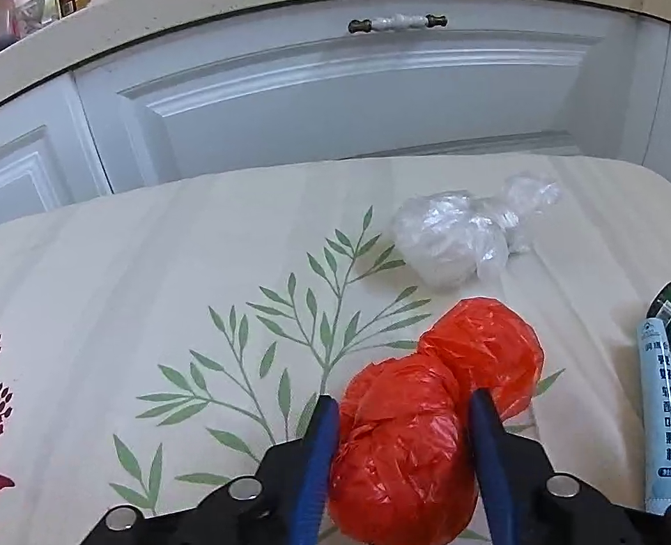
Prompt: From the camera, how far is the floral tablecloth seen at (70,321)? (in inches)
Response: Close to 8.5 inches.

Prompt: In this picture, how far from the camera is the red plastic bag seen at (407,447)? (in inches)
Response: Looks like 3.8 inches.

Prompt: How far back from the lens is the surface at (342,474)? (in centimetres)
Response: It's about 9.7 centimetres away.

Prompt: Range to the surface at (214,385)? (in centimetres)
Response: Around 16.9 centimetres.

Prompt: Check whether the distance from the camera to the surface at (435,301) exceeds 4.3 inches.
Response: Yes

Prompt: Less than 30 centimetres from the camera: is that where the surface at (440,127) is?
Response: No

